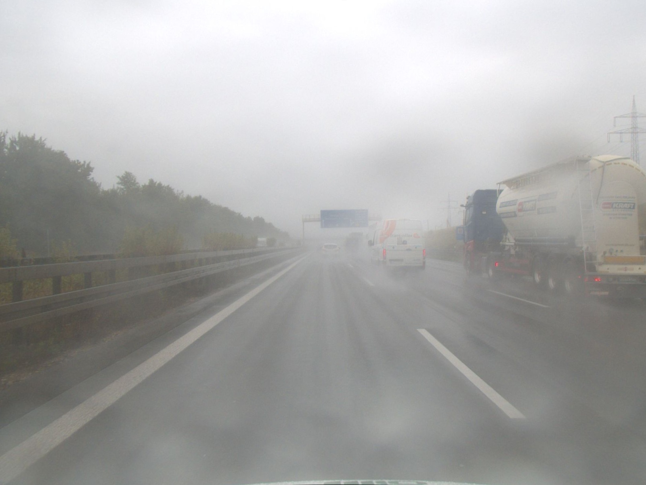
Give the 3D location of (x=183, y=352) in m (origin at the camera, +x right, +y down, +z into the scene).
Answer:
(-1.96, 1.47, 9.27)

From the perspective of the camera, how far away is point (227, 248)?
92.5 ft

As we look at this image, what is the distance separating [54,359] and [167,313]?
5.89 m

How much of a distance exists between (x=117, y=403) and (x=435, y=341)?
5.25m

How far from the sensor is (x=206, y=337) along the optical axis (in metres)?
10.7

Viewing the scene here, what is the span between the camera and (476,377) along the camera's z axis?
7.45m

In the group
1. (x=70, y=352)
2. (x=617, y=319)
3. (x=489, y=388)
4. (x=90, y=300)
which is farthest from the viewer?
(x=617, y=319)

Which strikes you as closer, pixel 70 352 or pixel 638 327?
pixel 70 352

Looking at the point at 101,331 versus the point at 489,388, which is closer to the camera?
the point at 489,388

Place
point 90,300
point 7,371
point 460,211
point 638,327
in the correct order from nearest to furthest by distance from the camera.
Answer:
point 7,371 → point 90,300 → point 638,327 → point 460,211

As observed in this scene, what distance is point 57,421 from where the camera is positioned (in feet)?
18.4

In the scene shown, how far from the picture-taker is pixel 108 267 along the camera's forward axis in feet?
40.3

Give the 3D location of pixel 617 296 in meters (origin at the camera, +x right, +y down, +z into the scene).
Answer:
(6.78, 1.19, 14.84)

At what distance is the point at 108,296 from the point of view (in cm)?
1151

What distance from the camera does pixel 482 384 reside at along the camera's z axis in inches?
275

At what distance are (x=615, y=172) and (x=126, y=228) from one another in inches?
447

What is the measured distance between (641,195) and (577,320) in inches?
134

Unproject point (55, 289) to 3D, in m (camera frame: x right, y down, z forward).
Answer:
(-4.22, 0.71, 10.40)

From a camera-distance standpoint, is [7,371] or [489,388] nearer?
[489,388]

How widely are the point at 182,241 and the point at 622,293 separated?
38.7 feet

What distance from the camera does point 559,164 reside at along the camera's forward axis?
16921 millimetres

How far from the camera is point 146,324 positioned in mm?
12718

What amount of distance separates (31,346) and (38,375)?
1.06 m
